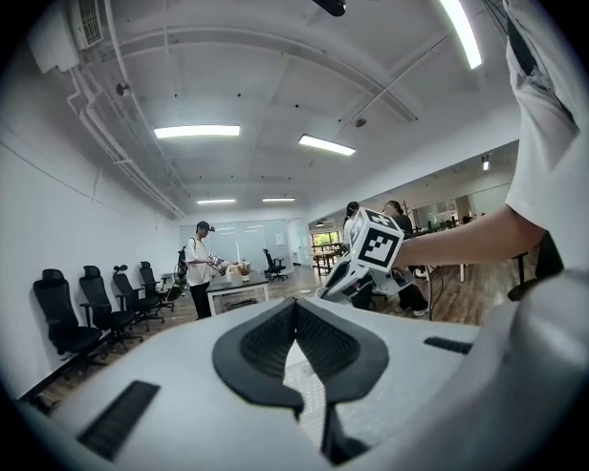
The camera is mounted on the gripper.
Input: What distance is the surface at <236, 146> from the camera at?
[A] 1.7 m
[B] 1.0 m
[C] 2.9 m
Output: [C] 2.9 m
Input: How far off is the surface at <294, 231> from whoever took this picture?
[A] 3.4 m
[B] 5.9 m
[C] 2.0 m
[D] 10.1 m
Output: [B] 5.9 m
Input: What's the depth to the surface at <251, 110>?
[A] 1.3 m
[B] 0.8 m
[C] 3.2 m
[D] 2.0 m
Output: [D] 2.0 m
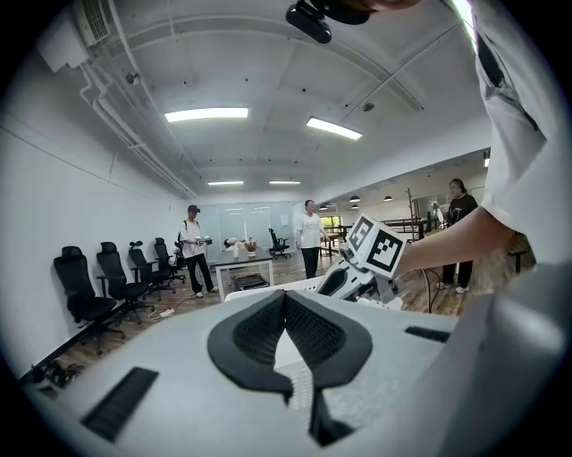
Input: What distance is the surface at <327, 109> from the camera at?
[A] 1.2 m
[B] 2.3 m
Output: [B] 2.3 m
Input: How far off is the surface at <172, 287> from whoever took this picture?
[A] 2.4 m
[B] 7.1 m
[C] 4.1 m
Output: [A] 2.4 m
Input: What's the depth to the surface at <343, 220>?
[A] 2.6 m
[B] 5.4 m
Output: [B] 5.4 m
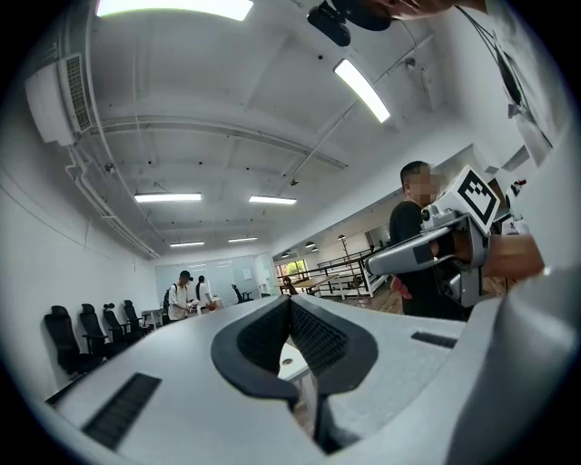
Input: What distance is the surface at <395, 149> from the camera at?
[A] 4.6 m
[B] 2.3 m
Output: [B] 2.3 m
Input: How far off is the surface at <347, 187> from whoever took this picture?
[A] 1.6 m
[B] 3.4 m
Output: [B] 3.4 m
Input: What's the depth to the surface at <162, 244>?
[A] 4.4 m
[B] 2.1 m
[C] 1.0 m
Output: [A] 4.4 m
